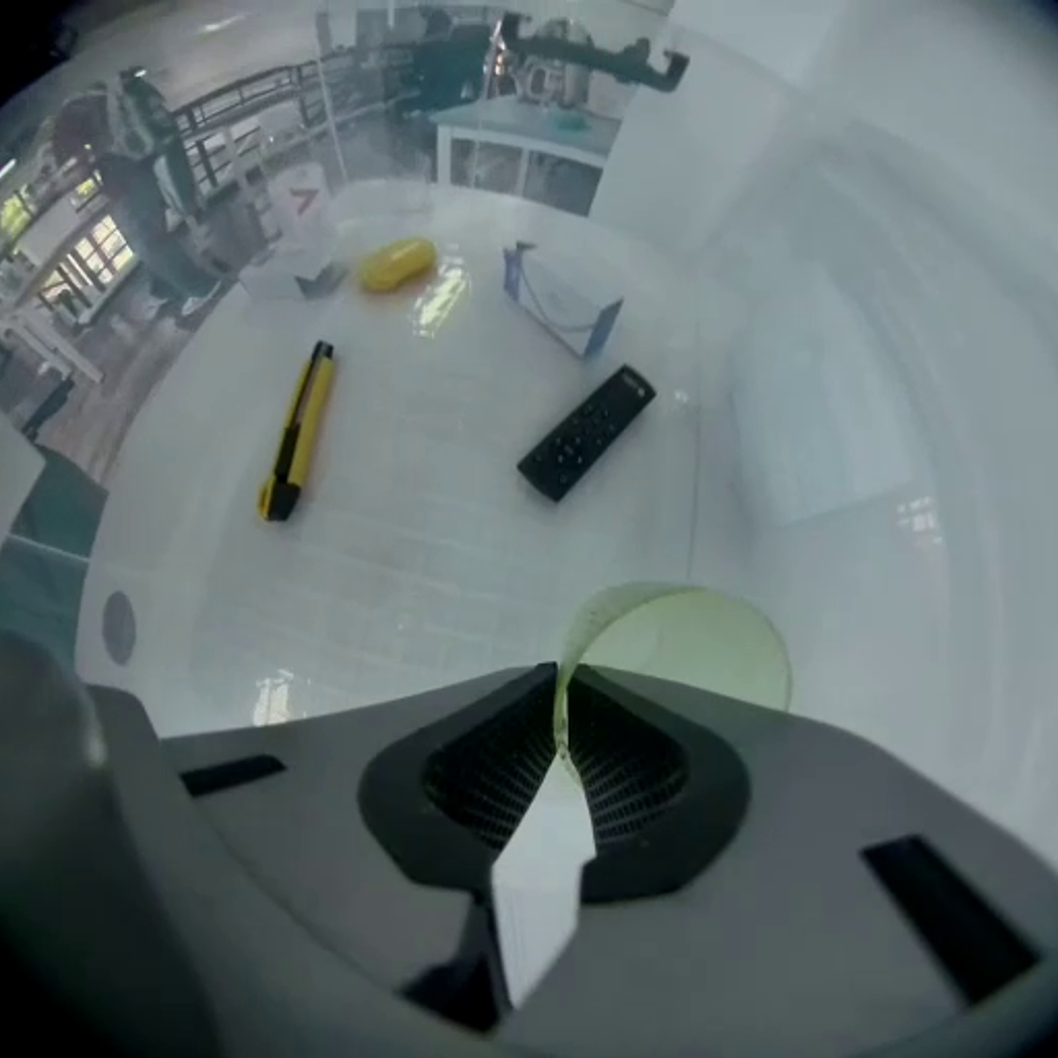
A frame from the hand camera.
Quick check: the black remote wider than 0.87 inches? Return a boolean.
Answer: true
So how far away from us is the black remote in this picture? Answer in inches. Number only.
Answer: 10.4
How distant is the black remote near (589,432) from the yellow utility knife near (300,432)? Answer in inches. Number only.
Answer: 10.0
